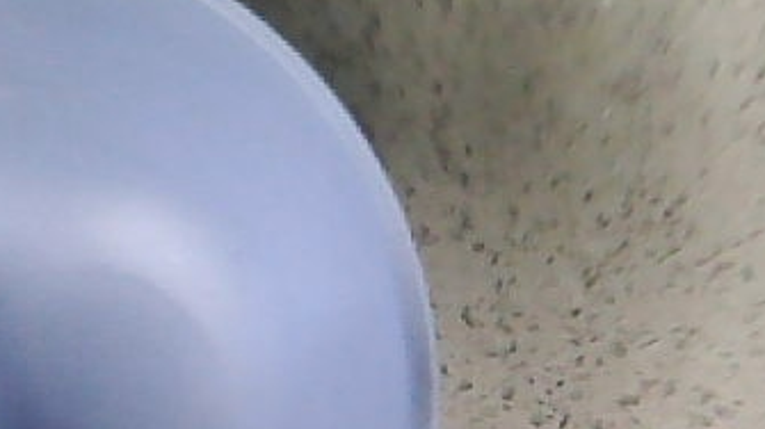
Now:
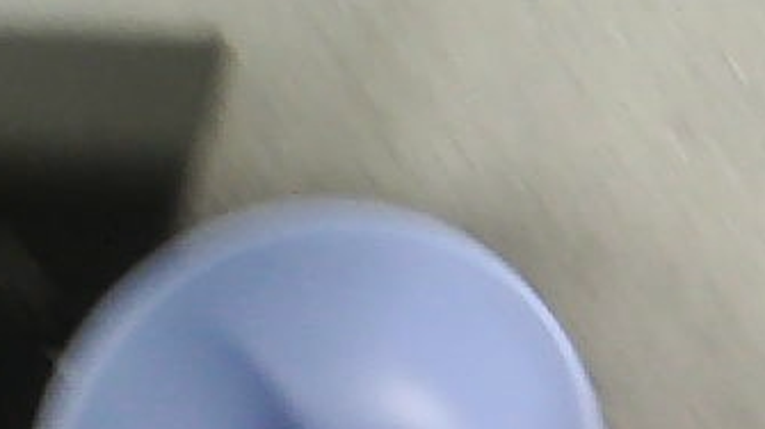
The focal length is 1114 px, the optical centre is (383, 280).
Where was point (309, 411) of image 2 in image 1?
[1, 251]
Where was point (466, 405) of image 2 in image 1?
[244, 245]
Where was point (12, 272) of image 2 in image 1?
out of view
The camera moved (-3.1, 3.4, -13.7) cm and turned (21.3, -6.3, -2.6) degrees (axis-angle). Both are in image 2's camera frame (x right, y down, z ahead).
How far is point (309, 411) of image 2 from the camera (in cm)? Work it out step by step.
In image 1: (1, 251)
Lens distortion: small
Without the rotation = (1, 251) rotated by (-21.3, 6.3, 2.6) degrees = (109, 660)
Parallax in y = 660 - 411 = 249 px
Pixels from centre = 660 - 280 = 380 px
Depth = (focal length · move down - pixels from centre · move ahead) / parallax = (1114 · 3.4 - 380 · (-13.7)) / 249 = (3787.6 - (-5206)) / 249 = 8993.6 / 249 = 36.1 cm
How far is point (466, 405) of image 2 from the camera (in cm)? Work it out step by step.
In image 1: (244, 245)
Lens distortion: small
Without the rotation = (244, 245) rotated by (-21.3, 6.3, 2.6) degrees = (356, 669)
Parallax in y = 669 - 405 = 264 px
Pixels from centre = 669 - 280 = 389 px
Depth = (focal length · move down - pixels from centre · move ahead) / parallax = (1114 · 3.4 - 389 · (-13.7)) / 264 = (3787.6 - (-5329.3)) / 264 = 9116.9 / 264 = 34.5 cm
